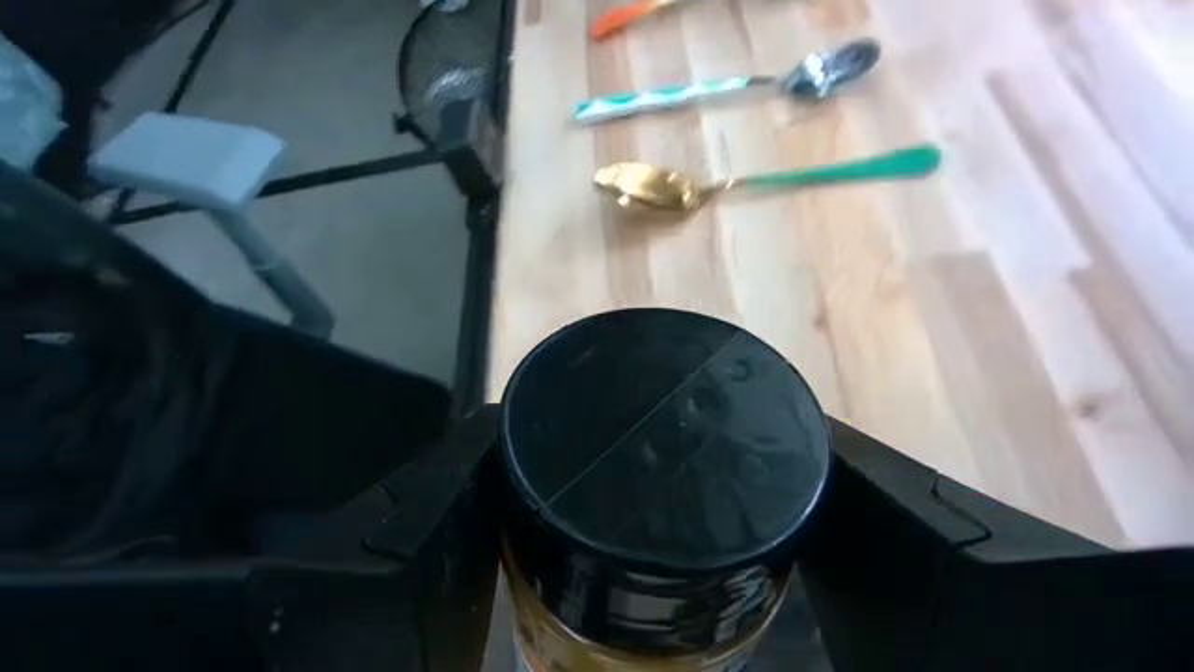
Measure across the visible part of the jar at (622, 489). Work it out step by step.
Real span ~ 4.0 cm
Edge pixels: (506, 489), (825, 489)
Span in the image = 825 - 506 = 319 px
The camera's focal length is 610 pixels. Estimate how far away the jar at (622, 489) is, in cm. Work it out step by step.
Depth = focal length * real span / span in the image = 610 * 4.0 / 319 = 7.6 cm
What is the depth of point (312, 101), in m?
2.063
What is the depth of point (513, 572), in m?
0.088
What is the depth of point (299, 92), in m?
2.109
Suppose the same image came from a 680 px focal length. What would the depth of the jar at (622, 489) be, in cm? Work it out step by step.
Depth = focal length * real span / span in the image = 680 * 4.0 / 319 = 8.5 cm
